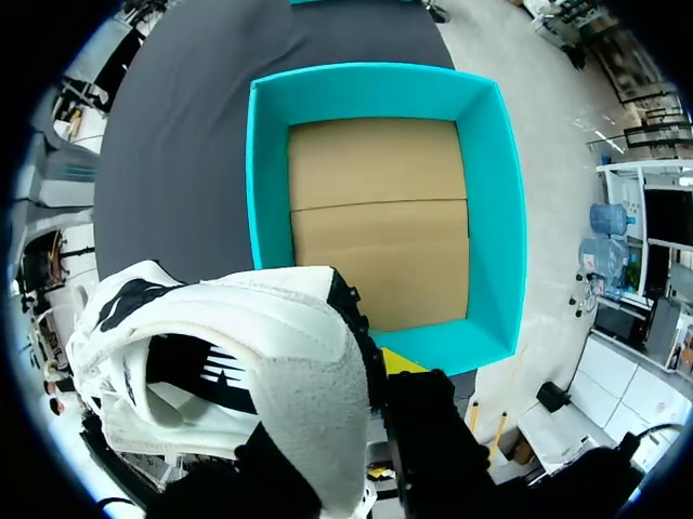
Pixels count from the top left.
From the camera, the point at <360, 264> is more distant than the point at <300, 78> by seventeen centimetres.
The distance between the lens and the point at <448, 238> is thirty-five centimetres.
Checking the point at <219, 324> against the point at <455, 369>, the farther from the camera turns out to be the point at <455, 369>.
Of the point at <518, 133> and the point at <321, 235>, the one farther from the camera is the point at <518, 133>.
